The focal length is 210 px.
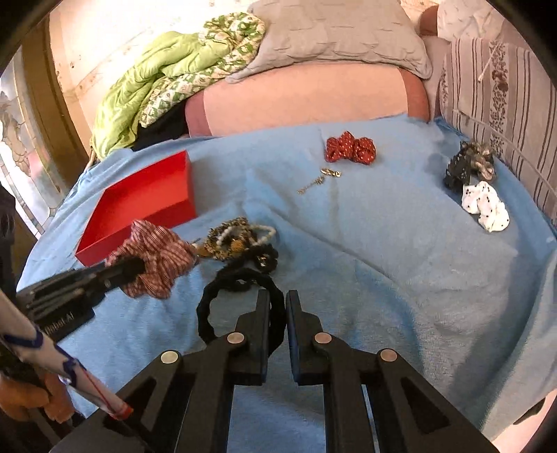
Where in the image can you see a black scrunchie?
(216, 300)

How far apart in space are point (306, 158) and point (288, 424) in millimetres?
380

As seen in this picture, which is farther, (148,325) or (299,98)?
(299,98)

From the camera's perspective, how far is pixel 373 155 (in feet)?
0.992

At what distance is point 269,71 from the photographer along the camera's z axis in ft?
1.604

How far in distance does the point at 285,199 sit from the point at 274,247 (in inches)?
3.48

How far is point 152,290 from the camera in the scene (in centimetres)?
15.1

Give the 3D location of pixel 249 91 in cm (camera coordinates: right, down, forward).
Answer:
(-7.5, -43.8, 51.5)

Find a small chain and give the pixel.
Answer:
(319, 181)

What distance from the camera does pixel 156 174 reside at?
434mm

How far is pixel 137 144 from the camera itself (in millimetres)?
623

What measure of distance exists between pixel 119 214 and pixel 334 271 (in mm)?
420

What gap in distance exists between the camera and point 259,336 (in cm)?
8.1

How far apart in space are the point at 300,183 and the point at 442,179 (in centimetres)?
24.5

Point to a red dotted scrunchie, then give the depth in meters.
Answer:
(350, 150), 0.312 meters

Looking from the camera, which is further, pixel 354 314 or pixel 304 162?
pixel 304 162

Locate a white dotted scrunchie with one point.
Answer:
(484, 206)

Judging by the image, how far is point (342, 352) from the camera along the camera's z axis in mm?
69

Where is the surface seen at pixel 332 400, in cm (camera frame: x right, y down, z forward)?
(1.7, 4.7, 4.8)

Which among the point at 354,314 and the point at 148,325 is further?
the point at 148,325

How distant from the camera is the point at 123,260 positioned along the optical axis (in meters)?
0.138
